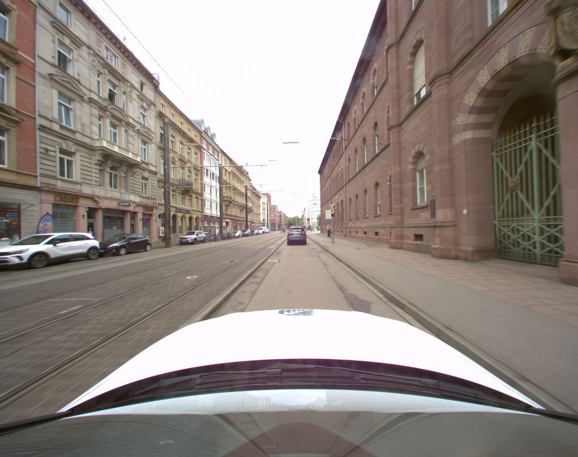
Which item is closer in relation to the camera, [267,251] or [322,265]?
[322,265]

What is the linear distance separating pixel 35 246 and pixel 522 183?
1930 centimetres

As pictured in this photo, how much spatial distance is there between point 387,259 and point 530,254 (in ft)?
13.6

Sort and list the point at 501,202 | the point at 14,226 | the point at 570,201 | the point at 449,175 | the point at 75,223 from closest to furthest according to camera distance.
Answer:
the point at 570,201, the point at 501,202, the point at 449,175, the point at 14,226, the point at 75,223

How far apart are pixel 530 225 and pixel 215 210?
42.3 m

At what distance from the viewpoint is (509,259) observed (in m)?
7.40

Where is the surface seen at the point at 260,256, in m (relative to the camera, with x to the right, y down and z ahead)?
(-1.74, 1.52, 11.40)

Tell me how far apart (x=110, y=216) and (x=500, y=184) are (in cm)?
2673

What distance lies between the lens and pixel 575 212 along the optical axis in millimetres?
4515

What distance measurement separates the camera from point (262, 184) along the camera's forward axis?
70.3 feet

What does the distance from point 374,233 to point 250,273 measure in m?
14.8

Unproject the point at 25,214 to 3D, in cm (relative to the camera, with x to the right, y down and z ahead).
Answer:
(-1620, -76, 1310)

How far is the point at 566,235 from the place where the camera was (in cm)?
466

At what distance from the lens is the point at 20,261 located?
928 cm

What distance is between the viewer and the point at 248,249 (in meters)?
15.9

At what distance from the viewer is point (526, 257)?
25.1 feet

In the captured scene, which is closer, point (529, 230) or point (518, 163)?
point (529, 230)

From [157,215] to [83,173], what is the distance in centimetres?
919

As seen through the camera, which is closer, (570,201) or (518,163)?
(570,201)

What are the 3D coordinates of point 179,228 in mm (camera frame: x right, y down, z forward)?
(-15783, 220, 29979)

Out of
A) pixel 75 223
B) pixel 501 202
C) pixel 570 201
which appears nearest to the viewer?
pixel 570 201

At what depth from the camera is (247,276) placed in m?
6.68

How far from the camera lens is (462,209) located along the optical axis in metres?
8.18
